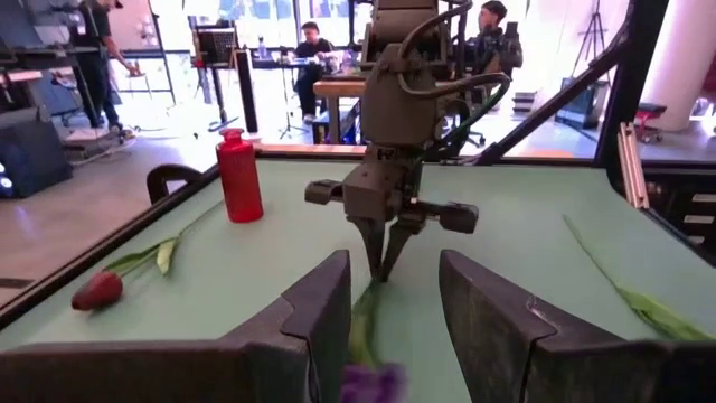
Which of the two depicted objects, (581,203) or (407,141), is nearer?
(407,141)

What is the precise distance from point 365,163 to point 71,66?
173.79 inches

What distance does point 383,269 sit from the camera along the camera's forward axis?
0.390 metres

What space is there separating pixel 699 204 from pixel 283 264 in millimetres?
731

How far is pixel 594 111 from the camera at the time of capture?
13.005 ft

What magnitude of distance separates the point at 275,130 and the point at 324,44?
43.98 inches

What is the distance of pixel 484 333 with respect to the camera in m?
0.074

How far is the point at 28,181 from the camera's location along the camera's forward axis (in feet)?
9.056

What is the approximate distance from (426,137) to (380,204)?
6.7cm

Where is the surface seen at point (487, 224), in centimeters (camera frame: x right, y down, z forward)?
(17.7, 2.8, 51.1)

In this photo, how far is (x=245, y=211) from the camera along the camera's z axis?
0.527m

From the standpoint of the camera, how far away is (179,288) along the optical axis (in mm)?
399

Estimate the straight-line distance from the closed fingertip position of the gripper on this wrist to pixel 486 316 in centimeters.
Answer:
3.9

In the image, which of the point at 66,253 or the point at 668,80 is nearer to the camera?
the point at 66,253

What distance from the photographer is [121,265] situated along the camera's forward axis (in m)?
0.429

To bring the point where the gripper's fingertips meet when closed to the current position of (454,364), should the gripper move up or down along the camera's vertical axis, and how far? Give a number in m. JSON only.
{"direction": "down", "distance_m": 0.114}

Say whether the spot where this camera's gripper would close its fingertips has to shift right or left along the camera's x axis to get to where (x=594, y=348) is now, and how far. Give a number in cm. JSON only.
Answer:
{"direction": "right", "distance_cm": 1.9}

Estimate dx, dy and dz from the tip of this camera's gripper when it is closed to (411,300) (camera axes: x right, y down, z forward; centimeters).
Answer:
(4.1, 8.0, 26.5)

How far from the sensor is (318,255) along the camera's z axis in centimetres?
45.1

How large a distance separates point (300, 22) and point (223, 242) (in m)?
4.250

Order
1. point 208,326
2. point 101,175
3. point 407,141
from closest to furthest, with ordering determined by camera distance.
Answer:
point 407,141 < point 208,326 < point 101,175

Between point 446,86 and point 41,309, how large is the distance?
1.467 feet

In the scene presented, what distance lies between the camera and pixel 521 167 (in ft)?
2.312

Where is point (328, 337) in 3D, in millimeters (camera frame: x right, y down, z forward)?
(-7, 26, 72)

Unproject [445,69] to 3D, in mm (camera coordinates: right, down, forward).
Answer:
(74, -118, 317)

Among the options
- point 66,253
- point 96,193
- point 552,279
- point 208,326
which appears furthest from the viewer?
point 96,193

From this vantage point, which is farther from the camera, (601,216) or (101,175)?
(101,175)
